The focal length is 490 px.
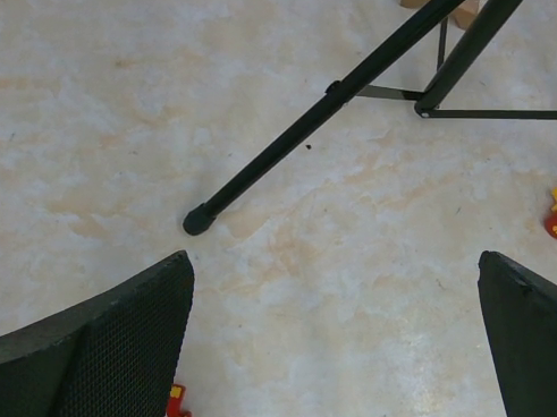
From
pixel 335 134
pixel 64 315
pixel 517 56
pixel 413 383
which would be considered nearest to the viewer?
pixel 64 315

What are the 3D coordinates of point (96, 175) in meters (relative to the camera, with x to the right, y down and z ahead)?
(-0.138, -0.026, 0.395)

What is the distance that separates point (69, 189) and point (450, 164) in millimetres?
321

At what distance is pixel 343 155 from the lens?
42.7 centimetres

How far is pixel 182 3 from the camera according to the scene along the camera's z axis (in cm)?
45.5

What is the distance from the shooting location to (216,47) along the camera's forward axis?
1.459 feet

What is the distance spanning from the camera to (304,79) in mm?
446

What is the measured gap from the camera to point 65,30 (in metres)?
0.43

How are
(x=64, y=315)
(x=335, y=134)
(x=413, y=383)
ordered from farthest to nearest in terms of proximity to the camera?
(x=335, y=134)
(x=413, y=383)
(x=64, y=315)

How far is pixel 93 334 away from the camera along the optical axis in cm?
9.2

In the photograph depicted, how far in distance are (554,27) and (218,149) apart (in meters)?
0.40

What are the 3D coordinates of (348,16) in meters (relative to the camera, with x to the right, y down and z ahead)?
(0.070, -0.190, 0.475)

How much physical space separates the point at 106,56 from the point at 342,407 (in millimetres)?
343

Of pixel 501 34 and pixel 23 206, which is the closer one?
pixel 23 206

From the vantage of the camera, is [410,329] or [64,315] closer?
[64,315]

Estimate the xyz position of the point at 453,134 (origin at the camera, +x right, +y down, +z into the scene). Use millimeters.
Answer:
(166, -70, 448)

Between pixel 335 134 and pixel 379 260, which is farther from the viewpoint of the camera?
pixel 335 134

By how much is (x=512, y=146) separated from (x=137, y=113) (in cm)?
34.3

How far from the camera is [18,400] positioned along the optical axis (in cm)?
7.1

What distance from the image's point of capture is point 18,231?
376 mm

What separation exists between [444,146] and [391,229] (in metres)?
0.10

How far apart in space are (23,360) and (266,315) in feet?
1.02

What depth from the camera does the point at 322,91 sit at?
0.45m
